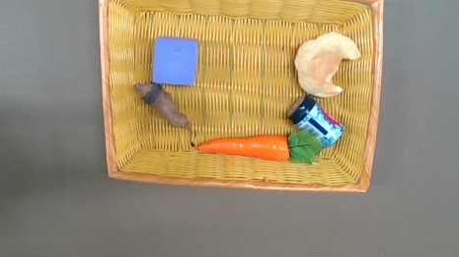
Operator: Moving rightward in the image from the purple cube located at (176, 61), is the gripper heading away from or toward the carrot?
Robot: Toward
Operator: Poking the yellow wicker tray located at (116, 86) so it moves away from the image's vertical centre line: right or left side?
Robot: Right
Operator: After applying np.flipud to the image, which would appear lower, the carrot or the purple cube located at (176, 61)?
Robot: The purple cube
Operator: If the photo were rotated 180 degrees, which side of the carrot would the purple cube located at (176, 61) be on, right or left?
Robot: Right
